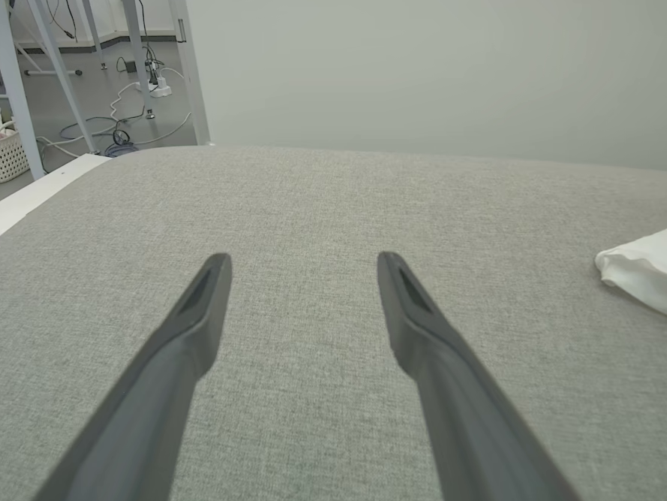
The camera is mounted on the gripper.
[request] Give the depth of the surface at (321, 448) relative to the camera.
[reply] The camera depth at the surface at (321, 448) is 164 millimetres.
[request] How far from the surface at (383, 229) is the surface at (31, 464)?
[reply] Going straight from the surface at (31, 464) to the surface at (383, 229) covers 246 millimetres.
[request] which one closer to camera, the surface at (383, 229) or the surface at (151, 429)?
[reply] Of the surface at (383, 229) and the surface at (151, 429), the camera is closer to the surface at (151, 429).
[request] distance between the surface at (151, 429) and the surface at (118, 399)?
[reply] Measured point to point, the surface at (151, 429) and the surface at (118, 399) are 8 millimetres apart.
